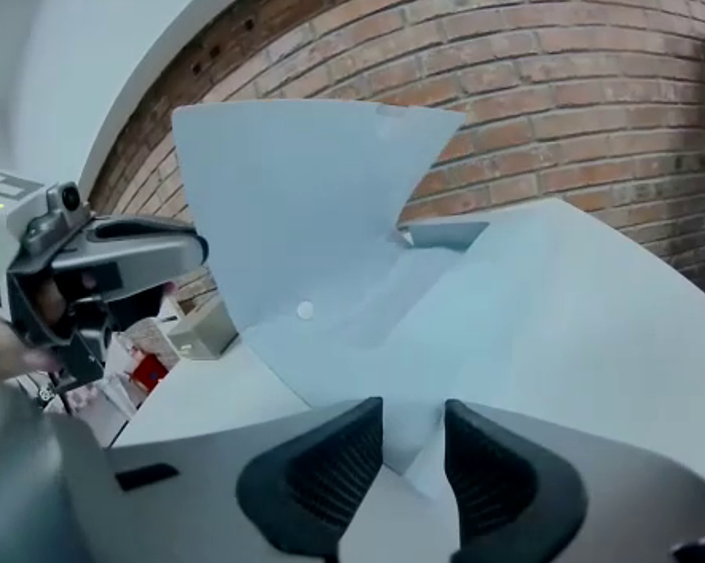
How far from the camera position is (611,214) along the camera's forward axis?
0.339m

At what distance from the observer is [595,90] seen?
244 millimetres

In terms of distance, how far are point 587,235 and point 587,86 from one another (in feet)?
1.168

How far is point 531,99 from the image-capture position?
316 millimetres

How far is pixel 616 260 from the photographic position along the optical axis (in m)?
0.165

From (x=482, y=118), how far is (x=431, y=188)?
18.0cm

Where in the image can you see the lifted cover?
[303, 212]

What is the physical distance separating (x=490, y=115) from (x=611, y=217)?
0.375 metres

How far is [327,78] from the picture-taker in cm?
43.6

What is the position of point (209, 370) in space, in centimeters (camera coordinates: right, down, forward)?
(-23.1, 13.7, 36.2)

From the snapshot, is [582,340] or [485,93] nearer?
[582,340]

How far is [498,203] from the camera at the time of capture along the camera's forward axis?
1.448 feet

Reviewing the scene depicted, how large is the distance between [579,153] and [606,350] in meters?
0.474

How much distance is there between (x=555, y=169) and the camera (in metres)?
0.359

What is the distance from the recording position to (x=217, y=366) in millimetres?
364

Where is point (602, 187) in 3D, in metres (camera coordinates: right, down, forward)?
(0.527, -0.219, 0.326)
